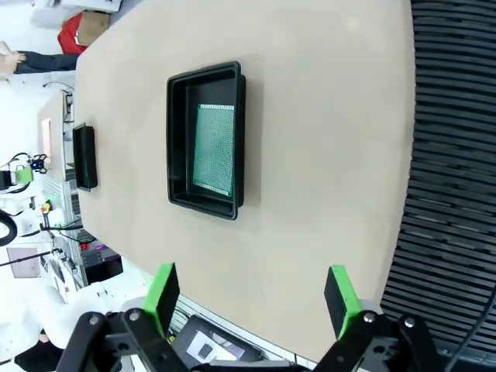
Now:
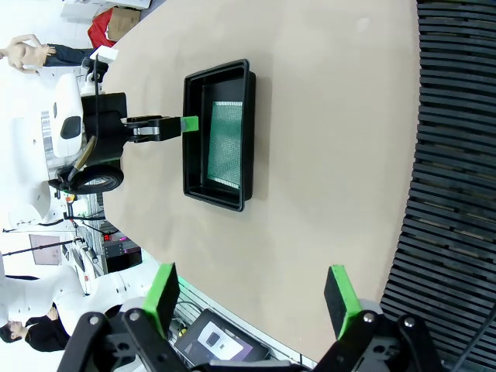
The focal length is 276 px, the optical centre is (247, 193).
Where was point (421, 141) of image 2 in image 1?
[417, 139]
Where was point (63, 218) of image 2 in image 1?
[40, 230]
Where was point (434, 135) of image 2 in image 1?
[430, 133]
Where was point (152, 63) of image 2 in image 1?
[128, 67]
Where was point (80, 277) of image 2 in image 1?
[61, 288]
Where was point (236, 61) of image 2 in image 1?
[226, 63]
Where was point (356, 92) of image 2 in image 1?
[348, 92]
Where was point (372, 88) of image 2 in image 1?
[364, 88]
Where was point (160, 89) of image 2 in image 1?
[137, 93]
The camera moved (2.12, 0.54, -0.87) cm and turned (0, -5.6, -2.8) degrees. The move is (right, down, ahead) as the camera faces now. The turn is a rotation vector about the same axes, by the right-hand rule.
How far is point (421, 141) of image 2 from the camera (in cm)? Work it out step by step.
In image 1: (417, 139)
Lens distortion: too large to triangulate
Depth ≈ 19.6 cm
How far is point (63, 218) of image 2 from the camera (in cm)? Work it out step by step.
In image 1: (40, 230)
Lens distortion: too large to triangulate
Depth ≈ 162.5 cm
